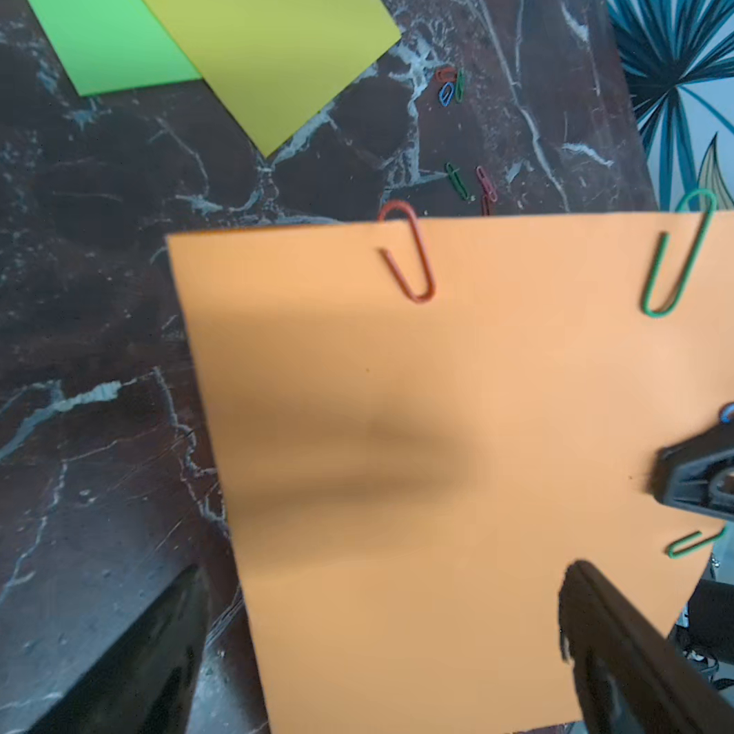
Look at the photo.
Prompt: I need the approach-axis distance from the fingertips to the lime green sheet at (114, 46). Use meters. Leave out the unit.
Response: 0.152

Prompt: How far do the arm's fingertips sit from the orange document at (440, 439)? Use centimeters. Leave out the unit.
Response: 3.1

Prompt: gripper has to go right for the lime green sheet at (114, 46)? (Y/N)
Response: N

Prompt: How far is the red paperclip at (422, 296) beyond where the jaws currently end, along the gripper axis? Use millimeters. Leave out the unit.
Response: 24

